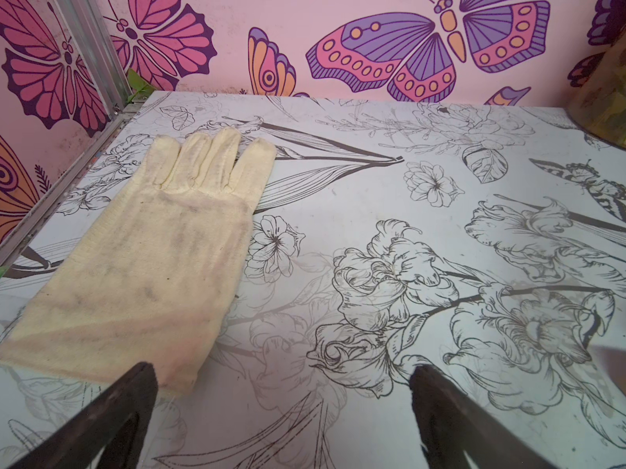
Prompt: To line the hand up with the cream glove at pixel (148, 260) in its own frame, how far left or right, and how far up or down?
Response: left: 0.103 metres and down: 0.022 metres

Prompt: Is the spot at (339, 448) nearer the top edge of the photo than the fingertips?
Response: no

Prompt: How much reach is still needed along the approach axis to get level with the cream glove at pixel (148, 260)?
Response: ~0.108 metres

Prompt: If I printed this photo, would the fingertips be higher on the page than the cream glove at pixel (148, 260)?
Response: no

